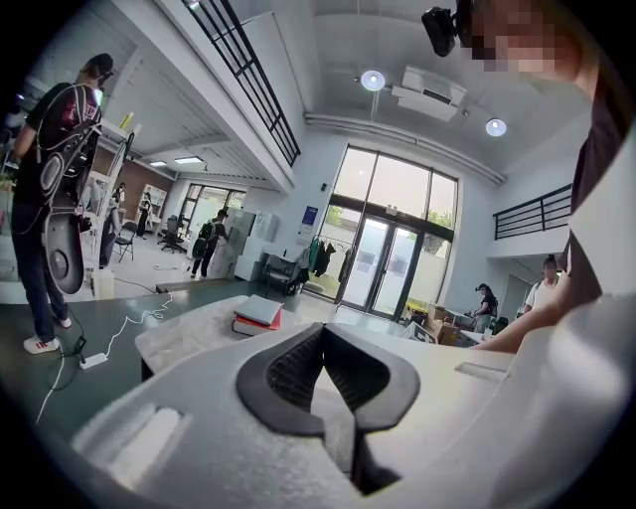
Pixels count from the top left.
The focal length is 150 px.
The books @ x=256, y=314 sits 1.7 feet from the camera.
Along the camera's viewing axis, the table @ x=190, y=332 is 1.1 feet out.
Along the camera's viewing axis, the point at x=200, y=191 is 15.1 feet out.
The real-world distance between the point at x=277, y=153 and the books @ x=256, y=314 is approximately 10.0 feet.
